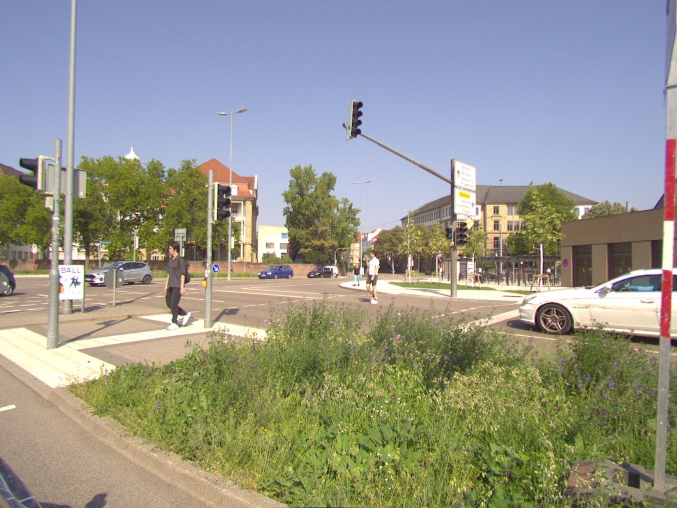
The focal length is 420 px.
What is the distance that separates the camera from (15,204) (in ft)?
210

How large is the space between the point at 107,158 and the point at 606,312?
7829 centimetres

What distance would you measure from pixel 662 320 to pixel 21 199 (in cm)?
8060

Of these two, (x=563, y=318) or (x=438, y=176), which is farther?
(x=438, y=176)

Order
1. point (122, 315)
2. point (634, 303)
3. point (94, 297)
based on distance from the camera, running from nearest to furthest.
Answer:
point (634, 303), point (122, 315), point (94, 297)

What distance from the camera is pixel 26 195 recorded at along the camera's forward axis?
66.5m

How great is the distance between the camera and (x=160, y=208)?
71503mm

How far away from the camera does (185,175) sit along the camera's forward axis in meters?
68.7

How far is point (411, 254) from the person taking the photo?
35652 millimetres

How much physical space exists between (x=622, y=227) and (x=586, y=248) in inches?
135

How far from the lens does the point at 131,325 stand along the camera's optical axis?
385 inches

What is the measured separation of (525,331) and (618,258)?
21.7 m

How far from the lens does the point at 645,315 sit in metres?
7.89

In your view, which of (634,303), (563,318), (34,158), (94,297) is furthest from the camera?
(94,297)

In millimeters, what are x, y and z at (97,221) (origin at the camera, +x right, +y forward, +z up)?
(-30372, 52337, 3948)

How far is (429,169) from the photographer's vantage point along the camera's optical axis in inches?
691

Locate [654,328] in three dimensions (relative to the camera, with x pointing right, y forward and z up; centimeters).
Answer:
(577, 788, -132)

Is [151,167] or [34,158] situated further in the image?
[151,167]

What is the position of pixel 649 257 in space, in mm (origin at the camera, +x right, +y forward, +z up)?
(17436, 24198, -164)

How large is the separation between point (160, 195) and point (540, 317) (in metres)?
67.3

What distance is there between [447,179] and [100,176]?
210 ft

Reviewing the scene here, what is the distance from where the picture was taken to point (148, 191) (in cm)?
6716

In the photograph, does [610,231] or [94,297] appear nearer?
[94,297]
